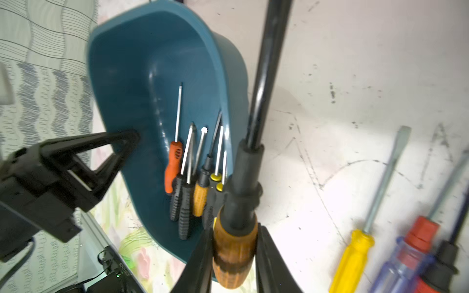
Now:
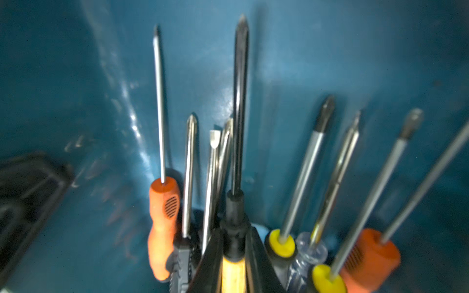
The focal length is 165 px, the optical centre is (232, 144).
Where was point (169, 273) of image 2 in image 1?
[172, 189]
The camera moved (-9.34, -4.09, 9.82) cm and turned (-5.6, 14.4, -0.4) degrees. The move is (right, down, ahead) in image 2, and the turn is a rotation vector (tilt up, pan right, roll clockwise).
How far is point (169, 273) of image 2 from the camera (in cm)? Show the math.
In image 1: (172, 189)
Lens distortion: small, but non-square pixels can throw off triangulation
Depth ~ 11.0 cm
